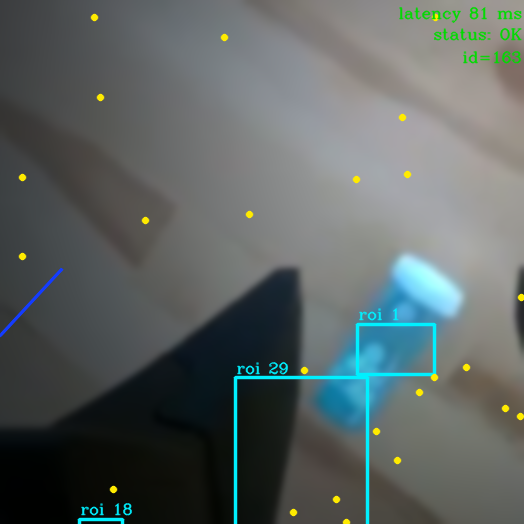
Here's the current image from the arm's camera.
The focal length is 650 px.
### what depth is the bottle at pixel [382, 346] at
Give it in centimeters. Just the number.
24.6

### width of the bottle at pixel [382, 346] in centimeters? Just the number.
2.5

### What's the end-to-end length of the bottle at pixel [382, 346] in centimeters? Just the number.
7.0

